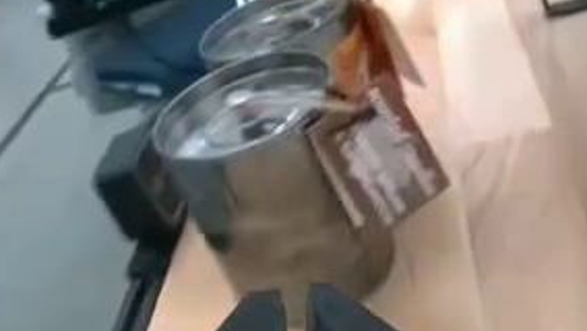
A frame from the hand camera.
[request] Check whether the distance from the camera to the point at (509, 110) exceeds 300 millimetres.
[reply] Yes
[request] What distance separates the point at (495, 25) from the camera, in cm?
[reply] About 44.1 centimetres
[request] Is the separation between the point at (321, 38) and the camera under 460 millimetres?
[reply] Yes
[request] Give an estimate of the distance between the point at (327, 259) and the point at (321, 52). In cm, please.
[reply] About 9.7 centimetres
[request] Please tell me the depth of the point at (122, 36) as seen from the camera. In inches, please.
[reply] About 31.7 inches
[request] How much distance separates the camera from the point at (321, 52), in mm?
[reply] About 307 millimetres
